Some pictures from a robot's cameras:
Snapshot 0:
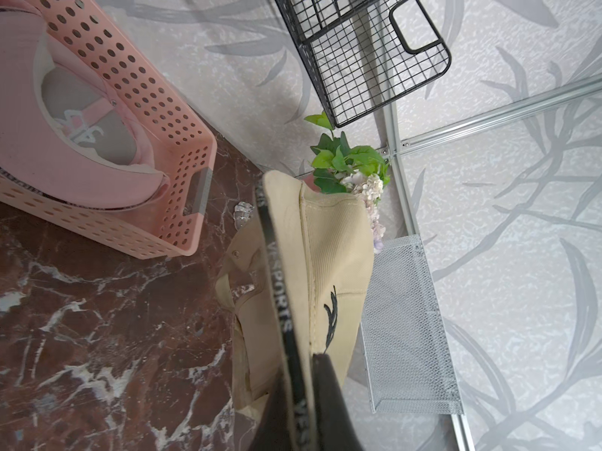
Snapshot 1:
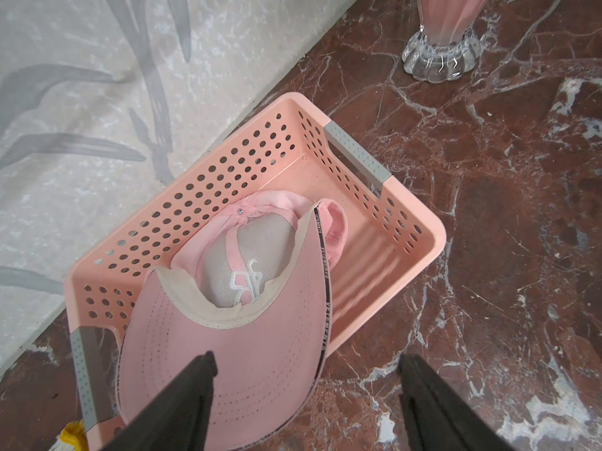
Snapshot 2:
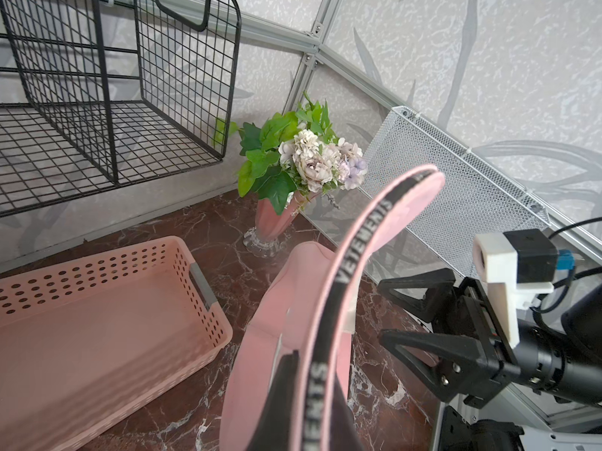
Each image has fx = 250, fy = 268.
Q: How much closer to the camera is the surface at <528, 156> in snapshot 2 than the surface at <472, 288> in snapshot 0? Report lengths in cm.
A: 11.9
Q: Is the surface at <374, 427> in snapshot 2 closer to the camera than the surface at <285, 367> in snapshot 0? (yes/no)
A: No
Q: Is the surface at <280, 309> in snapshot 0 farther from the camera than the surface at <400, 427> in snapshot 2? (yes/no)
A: No
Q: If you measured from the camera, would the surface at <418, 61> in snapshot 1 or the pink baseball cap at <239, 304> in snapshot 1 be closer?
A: pink baseball cap at <239, 304> in snapshot 1
